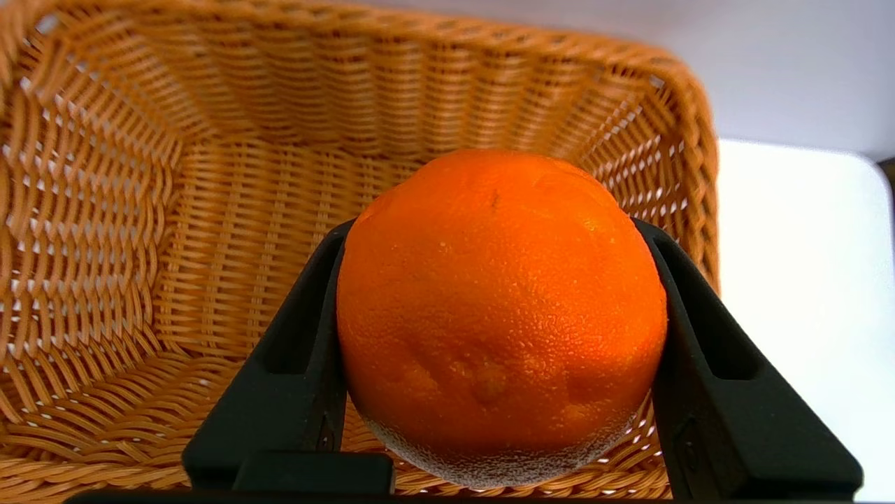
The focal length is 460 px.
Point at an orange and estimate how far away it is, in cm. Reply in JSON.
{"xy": [501, 295], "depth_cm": 7.8}
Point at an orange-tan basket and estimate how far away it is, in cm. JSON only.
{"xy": [215, 120], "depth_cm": 24.2}
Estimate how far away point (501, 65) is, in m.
0.204
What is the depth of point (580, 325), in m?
0.079
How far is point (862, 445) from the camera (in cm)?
27.7
